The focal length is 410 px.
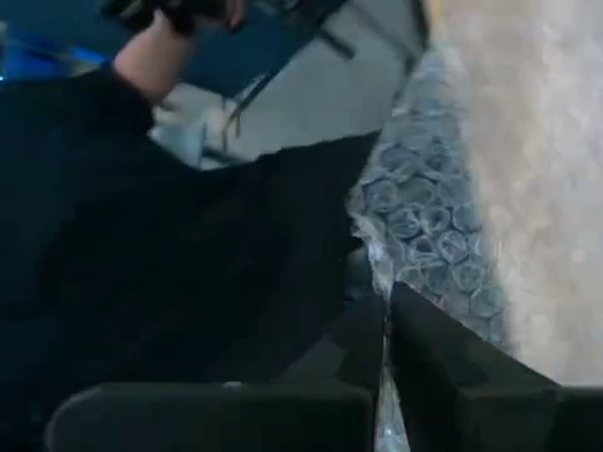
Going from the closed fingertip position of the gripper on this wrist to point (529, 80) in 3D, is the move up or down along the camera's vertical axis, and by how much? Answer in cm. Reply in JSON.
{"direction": "up", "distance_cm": 13.2}

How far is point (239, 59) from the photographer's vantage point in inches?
84.19

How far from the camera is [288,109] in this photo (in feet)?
6.675

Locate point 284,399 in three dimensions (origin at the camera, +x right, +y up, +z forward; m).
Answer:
(-0.001, -0.015, 0.034)

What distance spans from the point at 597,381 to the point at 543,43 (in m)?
0.245

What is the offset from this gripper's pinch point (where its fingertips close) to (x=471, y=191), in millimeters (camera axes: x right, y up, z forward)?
(122, 48, 223)

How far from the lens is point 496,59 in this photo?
0.325m

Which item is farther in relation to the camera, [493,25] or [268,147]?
[268,147]

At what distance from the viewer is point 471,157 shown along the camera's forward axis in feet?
1.102

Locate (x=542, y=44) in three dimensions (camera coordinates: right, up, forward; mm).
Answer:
(184, 139, 293)

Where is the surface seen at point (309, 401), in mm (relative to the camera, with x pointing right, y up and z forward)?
(1, -15, 34)

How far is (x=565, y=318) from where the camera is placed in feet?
0.844

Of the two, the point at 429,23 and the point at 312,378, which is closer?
the point at 312,378

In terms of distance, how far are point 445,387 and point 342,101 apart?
5.668ft

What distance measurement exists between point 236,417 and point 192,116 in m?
3.251

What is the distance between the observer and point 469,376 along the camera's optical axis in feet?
0.188

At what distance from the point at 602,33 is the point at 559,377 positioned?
0.779 feet

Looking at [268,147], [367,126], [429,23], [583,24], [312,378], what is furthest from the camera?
[268,147]

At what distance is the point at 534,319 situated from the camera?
277 mm

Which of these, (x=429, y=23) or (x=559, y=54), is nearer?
(x=559, y=54)

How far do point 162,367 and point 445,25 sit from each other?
1.316 feet

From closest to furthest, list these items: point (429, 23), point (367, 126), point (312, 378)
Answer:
point (312, 378) < point (429, 23) < point (367, 126)

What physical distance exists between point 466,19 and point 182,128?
311.4 centimetres

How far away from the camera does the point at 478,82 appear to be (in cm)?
33.8

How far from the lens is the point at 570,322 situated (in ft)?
0.834

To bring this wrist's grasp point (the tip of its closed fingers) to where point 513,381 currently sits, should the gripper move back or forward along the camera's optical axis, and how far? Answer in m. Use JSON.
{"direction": "back", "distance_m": 0.053}

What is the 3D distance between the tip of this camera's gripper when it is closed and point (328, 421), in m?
0.076
